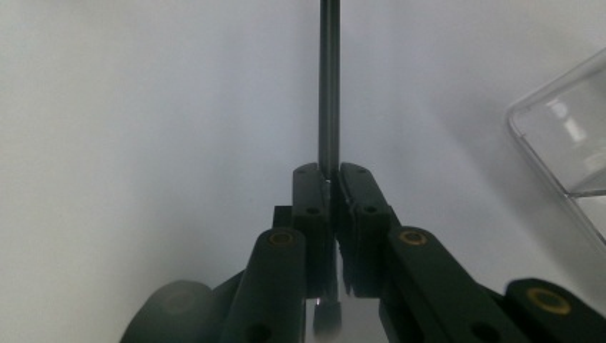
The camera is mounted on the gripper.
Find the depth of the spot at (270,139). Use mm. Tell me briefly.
The spot at (270,139) sits 148 millimeters from the camera.
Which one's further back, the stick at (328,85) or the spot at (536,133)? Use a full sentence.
Ranking the stick at (328,85) and the spot at (536,133) by depth, the farther comes out as the spot at (536,133).
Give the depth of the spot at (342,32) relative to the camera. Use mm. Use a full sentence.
The spot at (342,32) lies at roughly 153 millimeters from the camera.
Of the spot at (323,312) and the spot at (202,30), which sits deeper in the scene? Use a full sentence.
Of the spot at (323,312) and the spot at (202,30), the one with the larger depth is the spot at (202,30).
